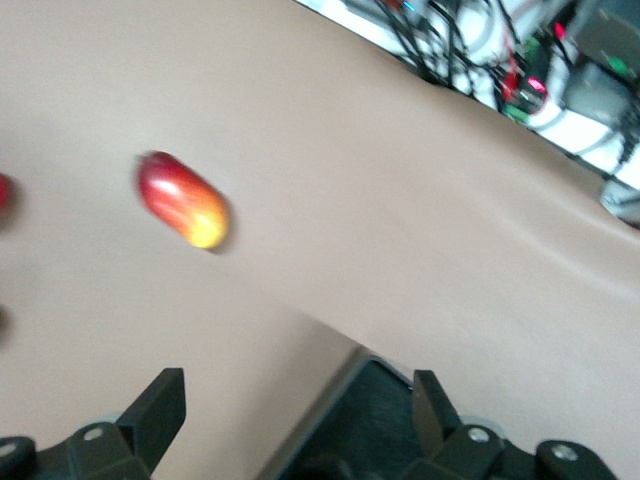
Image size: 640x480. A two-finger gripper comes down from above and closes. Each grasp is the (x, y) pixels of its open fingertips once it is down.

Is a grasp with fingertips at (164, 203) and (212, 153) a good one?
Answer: No

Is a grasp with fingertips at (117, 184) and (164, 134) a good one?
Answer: No

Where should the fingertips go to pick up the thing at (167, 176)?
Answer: [[161, 230], [209, 172]]

